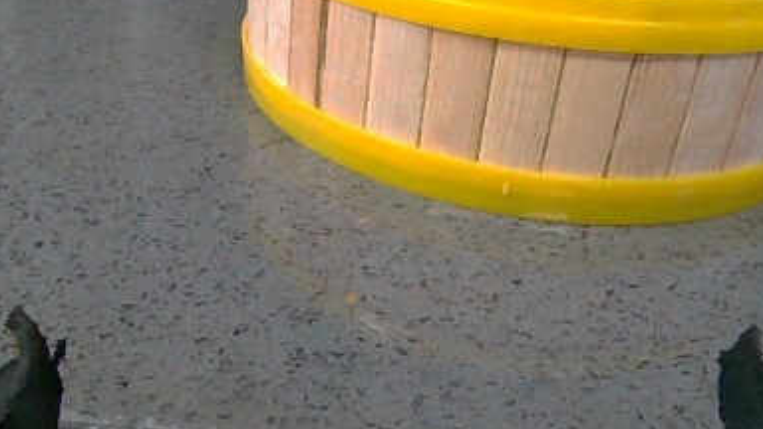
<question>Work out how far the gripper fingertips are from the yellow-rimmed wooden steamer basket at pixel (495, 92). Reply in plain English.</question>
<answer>Something like 13.2 cm.</answer>
